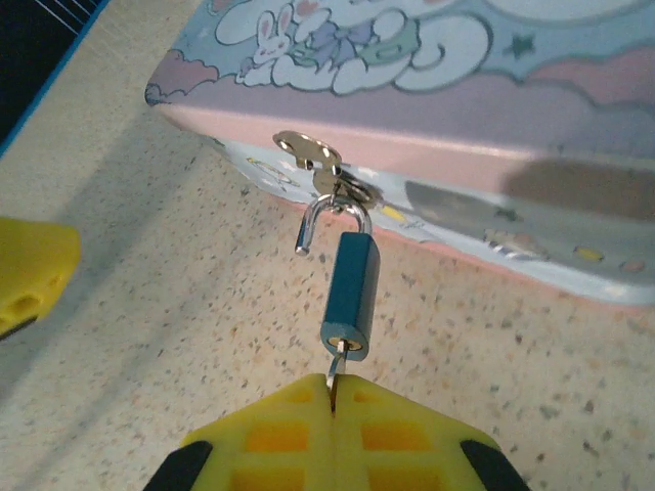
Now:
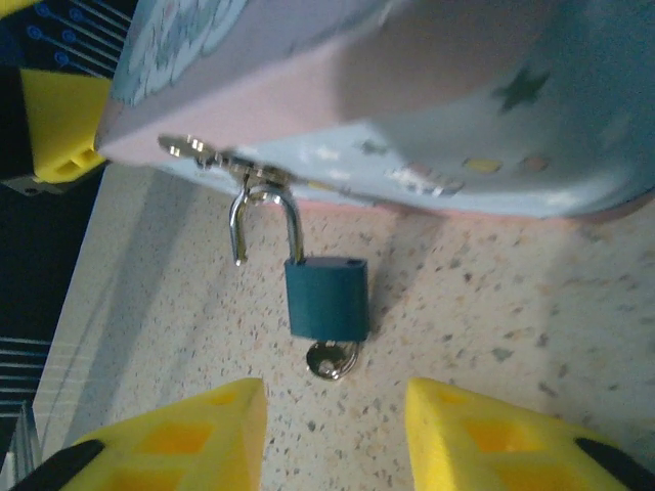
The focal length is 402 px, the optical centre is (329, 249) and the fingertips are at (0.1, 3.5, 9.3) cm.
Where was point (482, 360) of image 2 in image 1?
[529, 415]
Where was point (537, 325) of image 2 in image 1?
[584, 393]
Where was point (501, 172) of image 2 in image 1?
[602, 264]
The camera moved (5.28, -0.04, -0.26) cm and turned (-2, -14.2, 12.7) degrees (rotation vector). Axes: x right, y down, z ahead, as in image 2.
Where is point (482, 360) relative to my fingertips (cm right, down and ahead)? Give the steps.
Match in image 1: (529, 415)
Lens distortion: small
Corrected for the turn = (529, 415) rotated by (2, 14.2, -12.7) degrees = (708, 360)
Parallax in x = 708 − 482 = 226 px
Pixels from centre = 708 − 329 = 379 px
Depth = (focal length × move right − pixels from centre × move ahead) ÷ parallax = (402 × 5.28 − 379 × (-0.26)) ÷ 226 = (2122.56 − (-98.54)) ÷ 226 = 2221.1 ÷ 226 = 9.8 cm
Right of the camera = (x − centre x) × depth ÷ focal length = (482 − 329) × 9.8 ÷ 402 = 3.7 cm
Down from the camera = (y − centre y) × depth ÷ focal length = (360 − 249) × 9.8 ÷ 402 = 2.7 cm
From the fingertips = (right, down, depth) − fingertips = (3.7, 2.7, 9.8) − (0.1, 3.5, 9.3) = (3.6, -0.8, 0.5) cm
If I closed now, would that point be between the fingertips? maybe
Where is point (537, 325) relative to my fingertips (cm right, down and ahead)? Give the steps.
Match in image 1: (584, 393)
Lens distortion: small
Corrected for the turn = (584, 393) rotated by (2, 14.2, -12.7) degrees = (782, 324)
Parallax in x = 782 − 537 = 245 px
Pixels from centre = 782 − 329 = 453 px
Depth = (focal length × move right − pixels from centre × move ahead) ÷ parallax = (402 × 5.28 − 453 × (-0.26)) ÷ 245 = (2122.56 − (-117.78)) ÷ 245 = 2240.34 ÷ 245 = 9.1 cm
Right of the camera = (x − centre x) × depth ÷ focal length = (537 − 329) × 9.1 ÷ 402 = 4.7 cm
Down from the camera = (y − centre y) × depth ÷ focal length = (325 − 249) × 9.1 ÷ 402 = 1.7 cm
From the fingertips = (right, down, depth) − fingertips = (4.7, 1.7, 9.1) − (0.1, 3.5, 9.3) = (4.6, -1.8, -0.2) cm
If I closed now, would that point be between the fingertips? maybe
